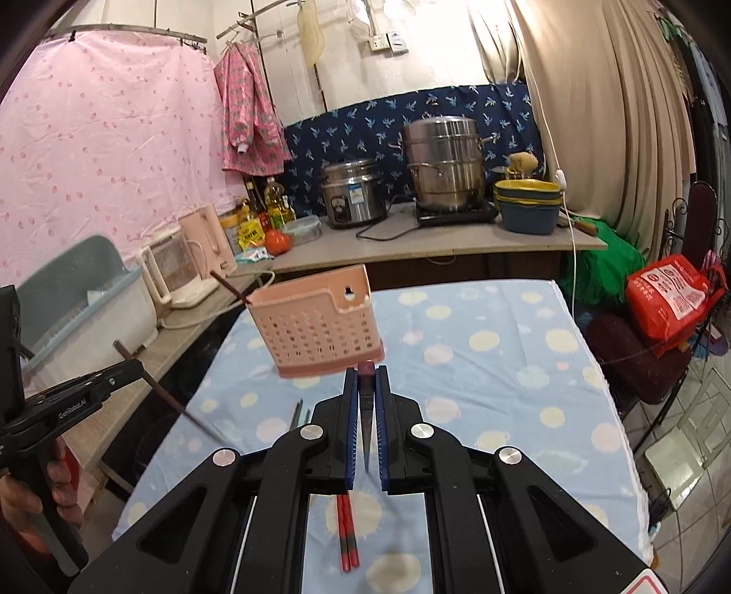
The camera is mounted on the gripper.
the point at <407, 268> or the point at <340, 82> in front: point at <407, 268>
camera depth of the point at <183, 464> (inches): 12.5
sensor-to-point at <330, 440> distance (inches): 2.9
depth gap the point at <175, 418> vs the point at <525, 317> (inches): 8.1
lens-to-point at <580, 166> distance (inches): 31.4
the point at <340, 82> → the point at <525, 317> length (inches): 52.9
